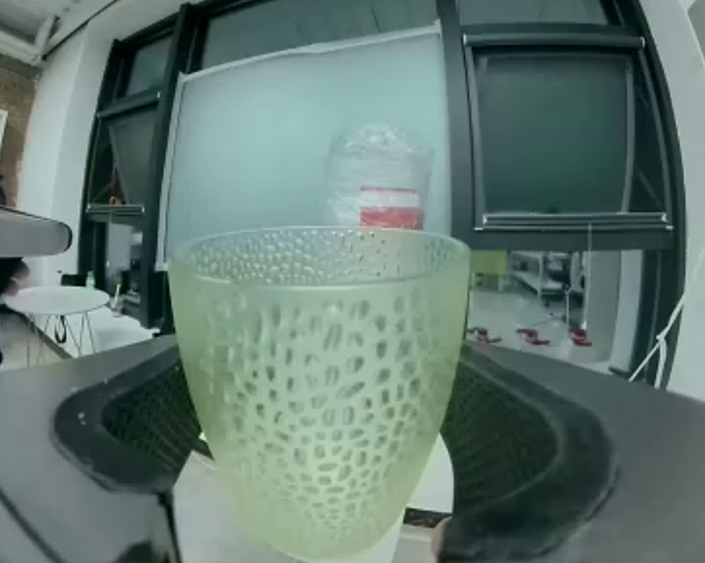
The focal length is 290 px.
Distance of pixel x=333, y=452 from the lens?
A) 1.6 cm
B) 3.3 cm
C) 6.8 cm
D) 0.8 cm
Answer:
C)
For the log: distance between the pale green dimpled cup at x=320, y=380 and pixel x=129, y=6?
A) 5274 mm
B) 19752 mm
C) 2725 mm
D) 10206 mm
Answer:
C)
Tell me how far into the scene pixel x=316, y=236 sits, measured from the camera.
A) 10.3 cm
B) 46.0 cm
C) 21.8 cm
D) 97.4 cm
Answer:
A)
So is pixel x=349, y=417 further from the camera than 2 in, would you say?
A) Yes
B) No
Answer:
A)
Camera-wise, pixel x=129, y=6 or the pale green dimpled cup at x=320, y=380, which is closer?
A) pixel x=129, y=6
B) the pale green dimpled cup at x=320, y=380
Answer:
B)
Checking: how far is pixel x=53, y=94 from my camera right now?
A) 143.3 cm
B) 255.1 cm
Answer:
A)
